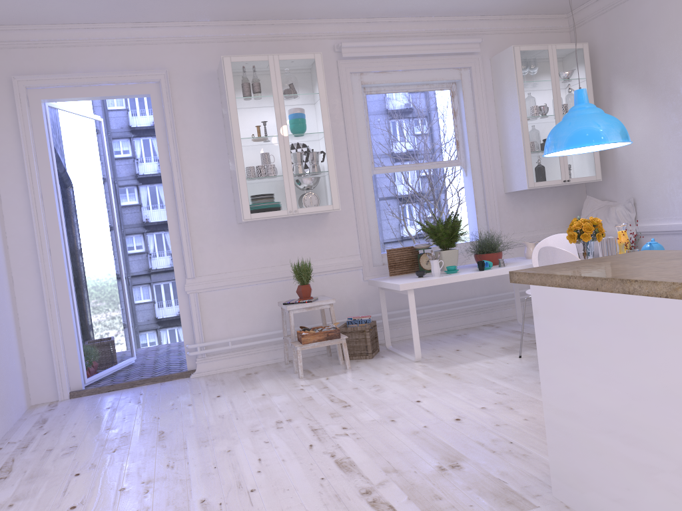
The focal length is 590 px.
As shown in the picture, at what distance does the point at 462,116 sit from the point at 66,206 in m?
3.71

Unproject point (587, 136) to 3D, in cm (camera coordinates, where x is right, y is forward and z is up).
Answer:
(156, 374, 75)

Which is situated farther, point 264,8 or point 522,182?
point 522,182

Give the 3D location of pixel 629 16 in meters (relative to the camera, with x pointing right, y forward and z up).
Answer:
(2.55, 5.23, 2.12)

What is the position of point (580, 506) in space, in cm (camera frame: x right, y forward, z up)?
(83, 205, -87)

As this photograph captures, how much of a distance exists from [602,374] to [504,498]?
690 millimetres

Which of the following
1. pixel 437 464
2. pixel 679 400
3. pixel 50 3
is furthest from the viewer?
pixel 50 3

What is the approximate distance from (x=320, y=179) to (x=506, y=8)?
2.48 meters

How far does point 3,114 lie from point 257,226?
2.13 metres

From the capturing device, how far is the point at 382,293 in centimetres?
510

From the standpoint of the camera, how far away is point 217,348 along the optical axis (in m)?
4.97

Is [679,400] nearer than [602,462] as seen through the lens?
Yes

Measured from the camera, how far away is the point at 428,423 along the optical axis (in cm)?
314

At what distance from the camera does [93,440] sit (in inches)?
140

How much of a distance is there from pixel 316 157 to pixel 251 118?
600mm

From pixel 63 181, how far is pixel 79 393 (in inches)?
69.8

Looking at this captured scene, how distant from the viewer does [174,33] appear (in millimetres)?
4896

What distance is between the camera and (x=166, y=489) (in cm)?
270

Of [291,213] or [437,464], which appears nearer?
[437,464]

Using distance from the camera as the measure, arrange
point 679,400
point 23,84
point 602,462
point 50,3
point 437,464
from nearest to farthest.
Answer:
point 679,400
point 602,462
point 437,464
point 50,3
point 23,84

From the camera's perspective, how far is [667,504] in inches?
65.4

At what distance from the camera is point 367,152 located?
543 cm

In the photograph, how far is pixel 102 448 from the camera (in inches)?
133
